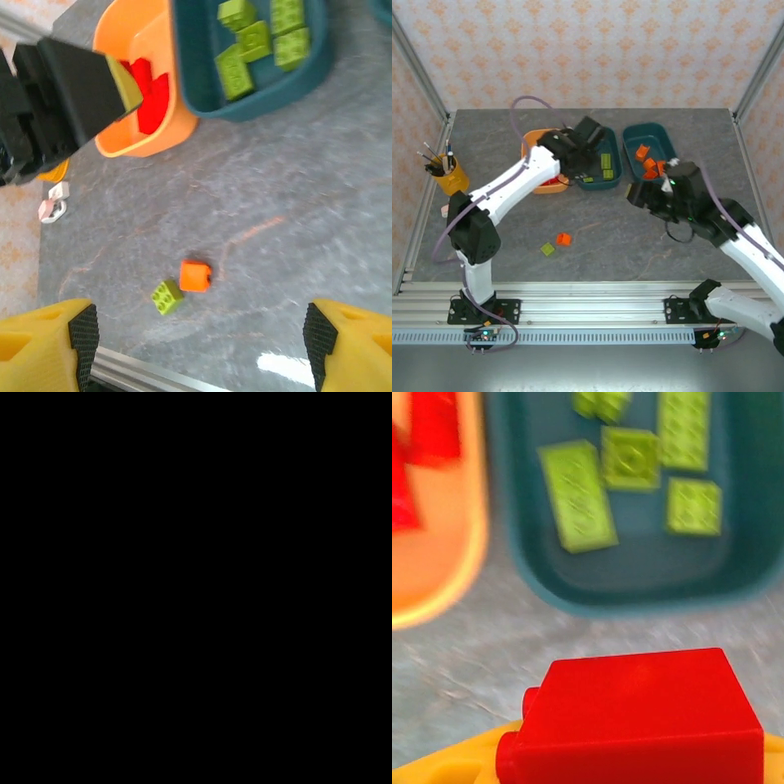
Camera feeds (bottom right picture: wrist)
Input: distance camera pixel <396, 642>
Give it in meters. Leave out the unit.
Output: 0.257
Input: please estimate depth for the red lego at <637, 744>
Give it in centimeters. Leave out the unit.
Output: 5.5
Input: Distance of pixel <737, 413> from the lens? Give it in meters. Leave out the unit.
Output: 0.255
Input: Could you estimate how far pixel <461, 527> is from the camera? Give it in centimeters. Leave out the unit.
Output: 25.5
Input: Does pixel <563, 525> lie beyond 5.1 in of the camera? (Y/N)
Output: Y.
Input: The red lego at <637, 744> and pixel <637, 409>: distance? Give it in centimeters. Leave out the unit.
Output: 25.9
